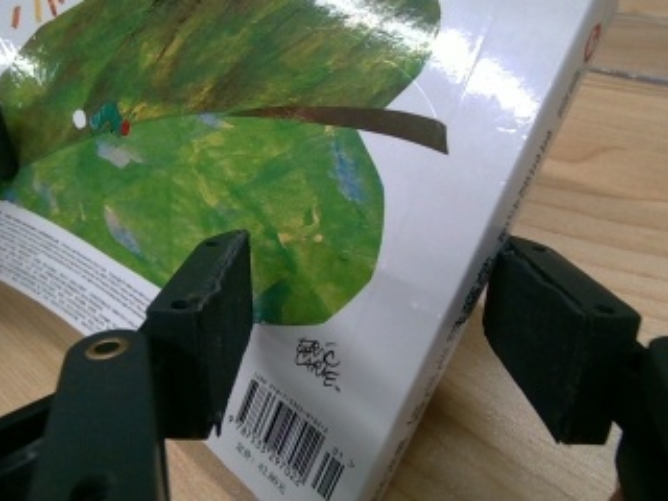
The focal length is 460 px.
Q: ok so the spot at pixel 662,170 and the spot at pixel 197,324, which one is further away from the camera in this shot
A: spot at pixel 662,170
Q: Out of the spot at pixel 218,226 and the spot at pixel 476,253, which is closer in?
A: spot at pixel 476,253
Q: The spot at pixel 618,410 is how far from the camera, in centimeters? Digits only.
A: 6.8
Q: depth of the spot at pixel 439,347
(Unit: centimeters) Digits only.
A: 8.3
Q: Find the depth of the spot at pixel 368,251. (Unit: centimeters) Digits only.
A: 8.6
